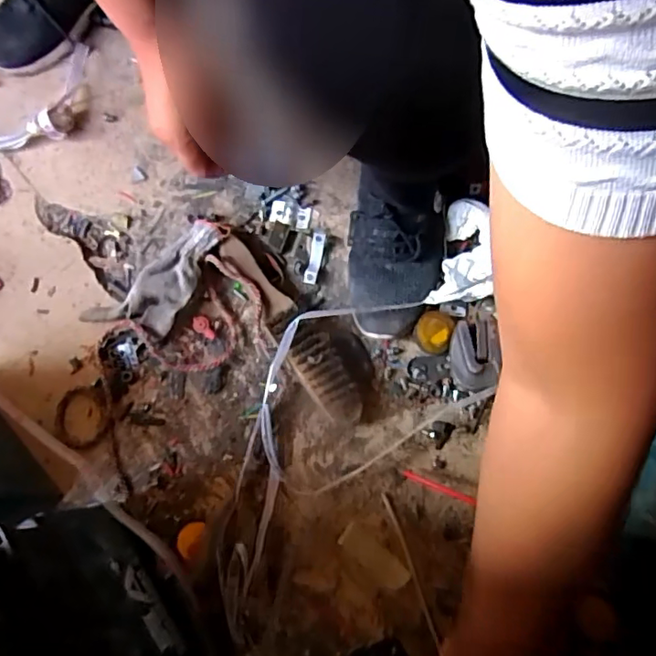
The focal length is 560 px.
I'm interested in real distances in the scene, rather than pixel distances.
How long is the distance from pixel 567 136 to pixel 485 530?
0.23 meters

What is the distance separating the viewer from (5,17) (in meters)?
0.67

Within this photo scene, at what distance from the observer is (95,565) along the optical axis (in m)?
0.42

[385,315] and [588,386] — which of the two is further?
[385,315]

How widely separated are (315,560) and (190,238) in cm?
34.6

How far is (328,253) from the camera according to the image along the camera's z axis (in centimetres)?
62.2

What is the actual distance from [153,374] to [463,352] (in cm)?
32.1

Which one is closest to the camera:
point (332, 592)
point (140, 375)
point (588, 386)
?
point (588, 386)

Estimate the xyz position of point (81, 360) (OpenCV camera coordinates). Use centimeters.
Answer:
(-26.1, 3.4, 59.5)

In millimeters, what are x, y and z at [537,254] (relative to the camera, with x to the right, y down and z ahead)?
(90, -32, 241)

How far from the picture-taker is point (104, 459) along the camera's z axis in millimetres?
562

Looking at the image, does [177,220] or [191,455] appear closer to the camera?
[191,455]

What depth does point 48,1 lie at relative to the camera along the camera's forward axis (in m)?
0.66

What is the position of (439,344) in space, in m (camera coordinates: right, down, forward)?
(0.115, 0.017, 0.574)

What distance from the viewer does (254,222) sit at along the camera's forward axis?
2.070 ft

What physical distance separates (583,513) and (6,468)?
0.50 m

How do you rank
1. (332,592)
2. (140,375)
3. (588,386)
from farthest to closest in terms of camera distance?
(140,375) → (332,592) → (588,386)

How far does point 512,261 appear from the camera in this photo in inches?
9.82

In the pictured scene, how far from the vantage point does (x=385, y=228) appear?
1.819 feet

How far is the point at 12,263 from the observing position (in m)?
0.63

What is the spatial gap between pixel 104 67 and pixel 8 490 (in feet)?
1.66

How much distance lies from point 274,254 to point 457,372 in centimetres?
23.1
